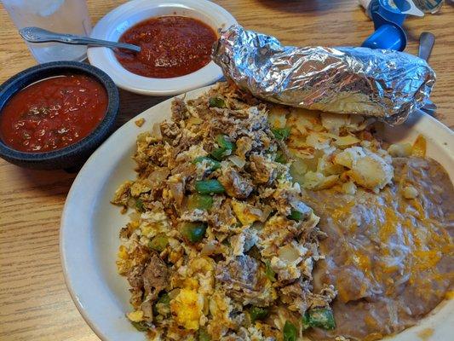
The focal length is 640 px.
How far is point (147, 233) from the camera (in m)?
0.47
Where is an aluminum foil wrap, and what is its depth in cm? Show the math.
Pixel: (324, 76)
Endpoints: (212, 55), (428, 93)
Apparent span = sqrt((428 - 212)^2 + (93 - 55)^2) = 219 px
Physical span ≈ 17.3 cm
Distance from the camera = focal length * physical span / apparent span = 640 * 17.3 / 219 = 50.6 cm
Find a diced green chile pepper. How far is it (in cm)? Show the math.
Pixel: (209, 187)
Endpoints: (195, 186), (225, 188)
Apparent span = sqrt((225 - 195)^2 + (188 - 186)^2) = 30 px
Physical span ≈ 2.2 cm
Distance from the camera = focal length * physical span / apparent span = 640 * 2.2 / 30 = 46.9 cm
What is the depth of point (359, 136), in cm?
52.7
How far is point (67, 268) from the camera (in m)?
0.45
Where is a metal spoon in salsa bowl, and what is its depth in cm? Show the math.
Pixel: (70, 39)
Endpoints: (19, 32), (140, 48)
Apparent span = sqrt((140 - 19)^2 + (48 - 32)^2) = 122 px
Physical span ≈ 11.1 cm
Distance from the camera = focal length * physical span / apparent span = 640 * 11.1 / 122 = 58.2 cm
